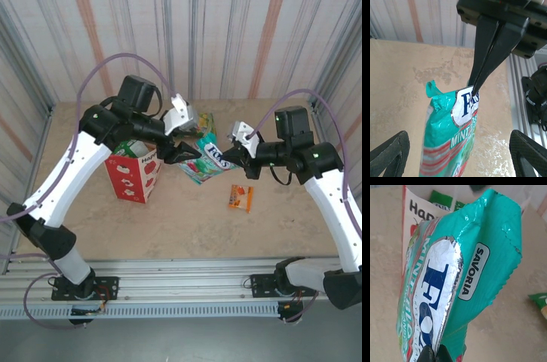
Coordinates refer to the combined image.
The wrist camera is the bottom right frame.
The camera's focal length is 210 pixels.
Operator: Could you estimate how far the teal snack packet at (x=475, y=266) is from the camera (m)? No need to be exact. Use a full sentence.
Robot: From the viewpoint of this photo, the teal snack packet at (x=475, y=266) is 0.09 m away.
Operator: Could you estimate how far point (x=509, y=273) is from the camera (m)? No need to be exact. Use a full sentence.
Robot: From the viewpoint of this photo, point (x=509, y=273) is 0.09 m away.
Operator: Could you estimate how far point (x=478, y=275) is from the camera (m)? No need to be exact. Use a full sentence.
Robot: From the viewpoint of this photo, point (x=478, y=275) is 0.09 m away.
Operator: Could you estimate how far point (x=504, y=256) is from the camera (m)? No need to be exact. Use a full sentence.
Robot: From the viewpoint of this photo, point (x=504, y=256) is 0.09 m away.
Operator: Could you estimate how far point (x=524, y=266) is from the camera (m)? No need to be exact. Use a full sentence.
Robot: From the viewpoint of this photo, point (x=524, y=266) is 0.59 m away.
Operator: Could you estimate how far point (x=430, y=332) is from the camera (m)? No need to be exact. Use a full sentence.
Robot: From the viewpoint of this photo, point (x=430, y=332) is 0.08 m away.
